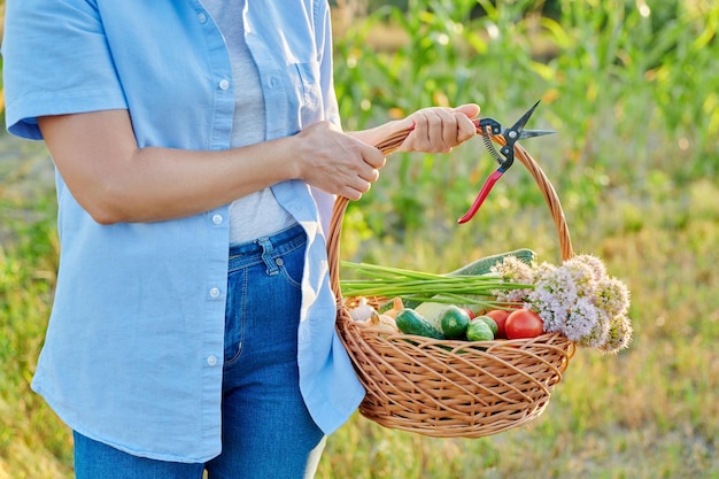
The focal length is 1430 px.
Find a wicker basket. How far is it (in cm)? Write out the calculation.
Position in the image: (451, 365)
Opposite edges: (348, 352), (566, 365)
Size in pixels = sqrt((566 - 348)**2 + (365 - 352)**2) = 218 px
Physical size ~ 32.7 cm
Distance from the camera = focal length * physical size / size in pixels = 1430 * 32.7 / 218 = 214.5 cm
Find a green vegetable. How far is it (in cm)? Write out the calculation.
Position in the image: (432, 284)
Opposite edges: (342, 286), (531, 286)
Size in pixels = 531 - 342 = 189 px
Physical size ~ 31.3 cm
Distance from the camera = focal length * physical size / size in pixels = 1430 * 31.3 / 189 = 236.8 cm
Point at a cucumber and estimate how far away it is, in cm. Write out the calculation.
Position in the image: (416, 324)
Opposite edges: (397, 315), (443, 338)
Size in pixels = sqrt((443 - 397)**2 + (338 - 315)**2) = 51 px
Physical size ~ 7.9 cm
Distance from the camera = focal length * physical size / size in pixels = 1430 * 7.9 / 51 = 221.5 cm
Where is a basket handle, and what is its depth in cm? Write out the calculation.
Position in the image: (394, 146)
Opposite edges: (330, 226), (553, 190)
Size in pixels = sqrt((553 - 330)**2 + (226 - 190)**2) = 226 px
Physical size ~ 34.7 cm
Distance from the camera = focal length * physical size / size in pixels = 1430 * 34.7 / 226 = 219.6 cm
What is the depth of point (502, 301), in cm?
229.9
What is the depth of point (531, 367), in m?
2.137
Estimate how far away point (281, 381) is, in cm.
213.0
